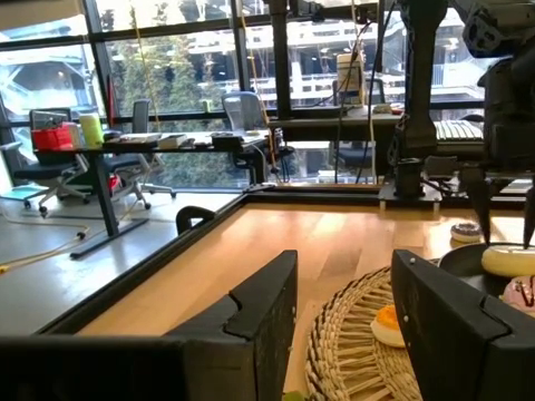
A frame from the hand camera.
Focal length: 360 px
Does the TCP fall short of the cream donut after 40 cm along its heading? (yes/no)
no
